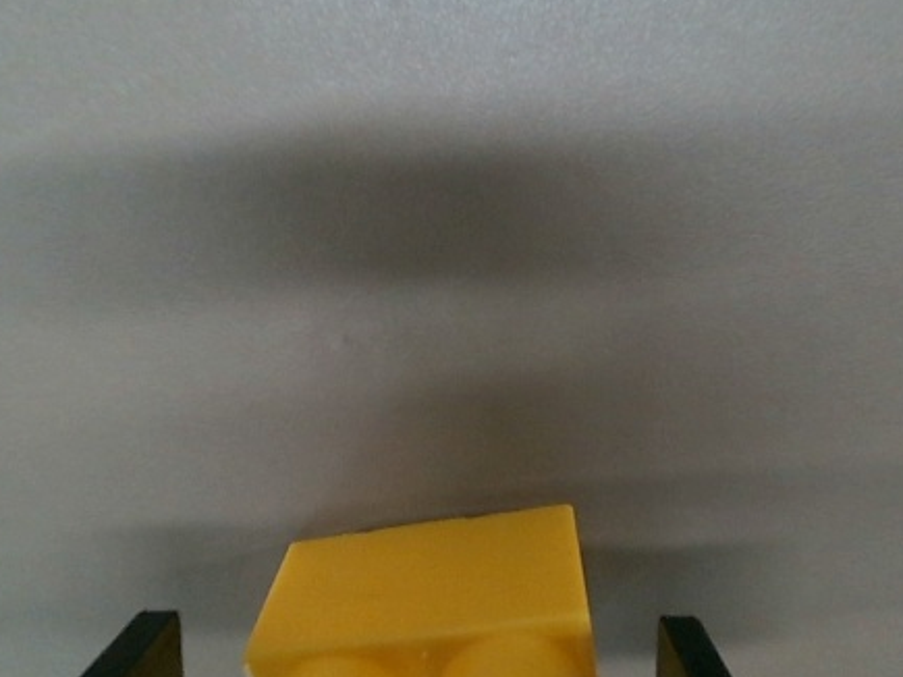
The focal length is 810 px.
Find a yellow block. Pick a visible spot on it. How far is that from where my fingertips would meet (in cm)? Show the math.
Where the fingertips would meet: pixel (423, 633), depth ≈ 16.4 cm
Yellow block: pixel (409, 646), depth ≈ 13.9 cm
Forward = object depth - fingertip depth = 13.9 - 16.4 = -2.5 cm
Right of the fingertips ≈ -0.1 cm
Down from the fingertips ≈ -0.7 cm
Straight-line distance = √(forward² + right² + down²) = √((-2.5)² + (-0.1)² + (-0.7)²) = 2.6 cm
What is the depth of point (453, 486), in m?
0.171
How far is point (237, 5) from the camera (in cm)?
14.0
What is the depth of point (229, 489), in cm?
17.1
